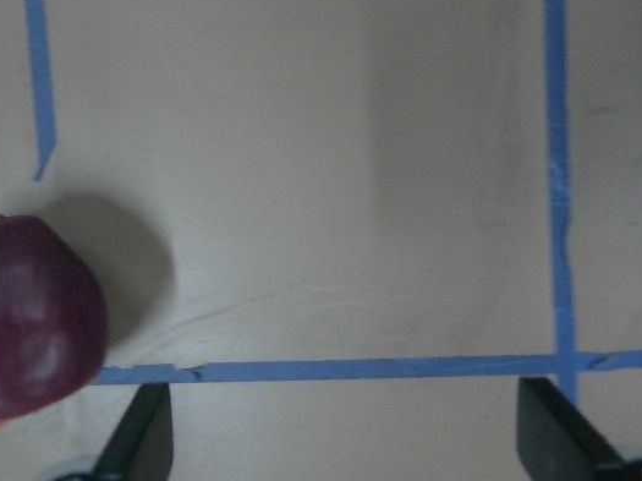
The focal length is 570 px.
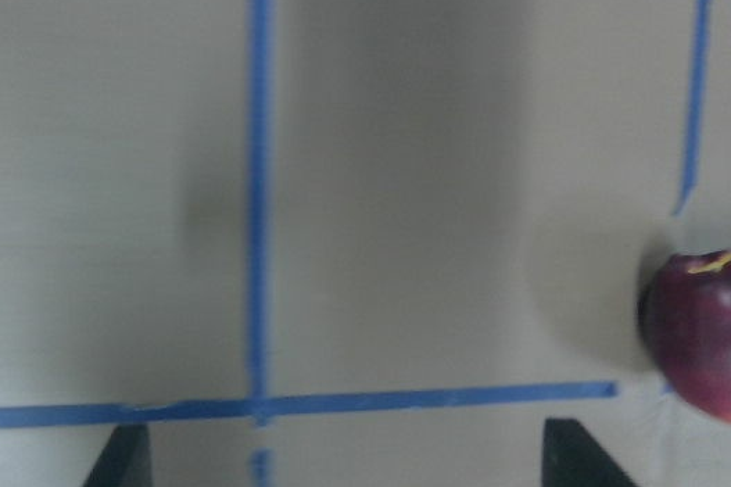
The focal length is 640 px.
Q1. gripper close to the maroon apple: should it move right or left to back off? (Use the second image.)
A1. left

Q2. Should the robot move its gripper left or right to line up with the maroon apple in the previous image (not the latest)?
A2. left

